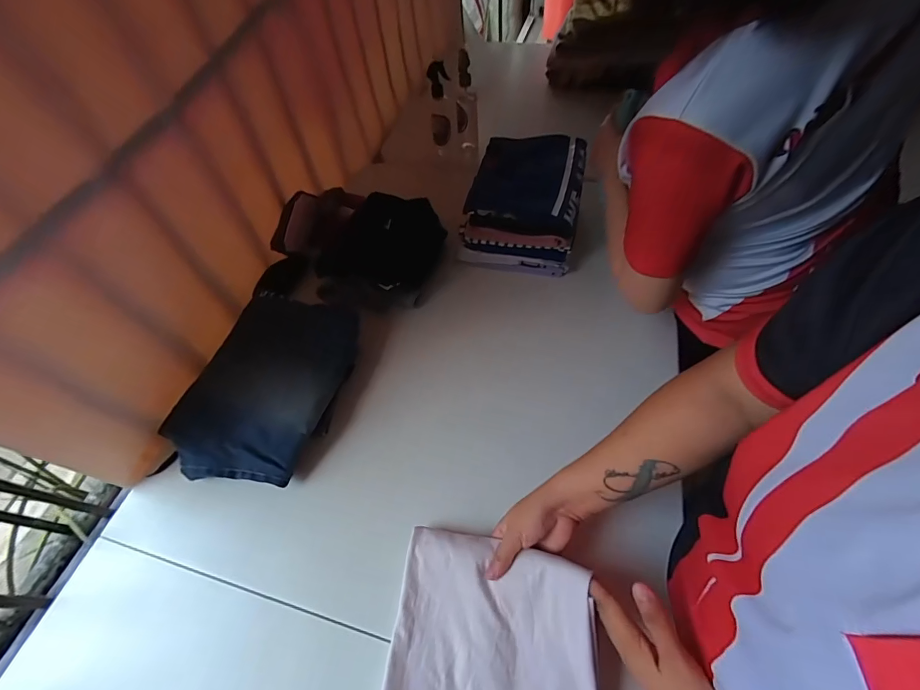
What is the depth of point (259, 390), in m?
0.581
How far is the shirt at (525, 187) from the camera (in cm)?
73.1
